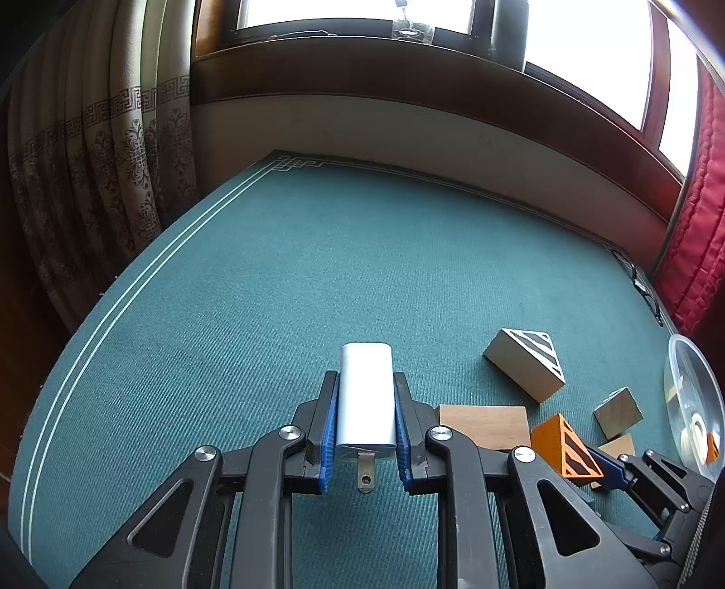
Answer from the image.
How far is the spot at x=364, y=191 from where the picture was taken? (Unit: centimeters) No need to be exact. Looks like 35 centimeters.
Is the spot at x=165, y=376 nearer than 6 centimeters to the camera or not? nope
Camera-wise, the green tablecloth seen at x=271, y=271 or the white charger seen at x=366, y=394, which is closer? It looks like the white charger is nearer.
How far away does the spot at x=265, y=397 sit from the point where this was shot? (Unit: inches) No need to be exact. I'd say 6 inches.
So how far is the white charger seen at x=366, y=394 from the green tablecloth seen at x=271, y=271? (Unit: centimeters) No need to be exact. They're about 16 centimeters apart.
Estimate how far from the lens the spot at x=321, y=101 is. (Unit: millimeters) That's 381 millimeters.
